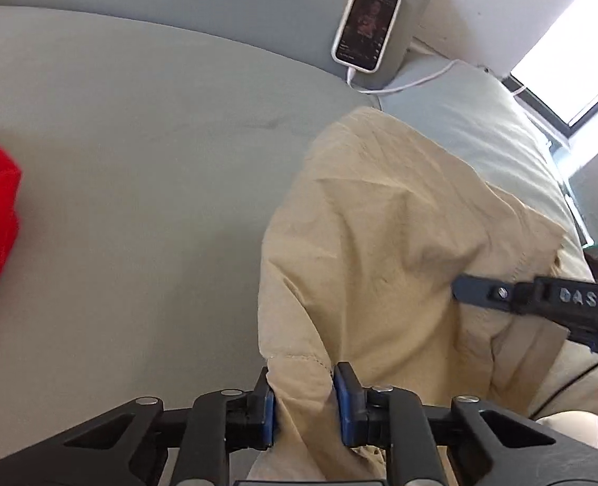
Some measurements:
**How much distance separates the camera from the phone located at (366, 22)?**
56.0cm

**Which of these is closer to the viewer: the grey sofa seat located at (139, 185) or the spot at (45, 402)?**
the spot at (45, 402)

**What distance is the spot at (491, 82) from the camera at?**
66.6cm

**Which is farther from the spot the photo was taken from, the spot at (306, 86) or the spot at (20, 304)?**
the spot at (306, 86)

**how far away is the spot at (45, 402) from the grey sofa seat located at (139, 185)**
18.3cm

**Note to self: check how much farther the spot at (142, 363) is from the camera than the spot at (441, 480).**
15.5cm

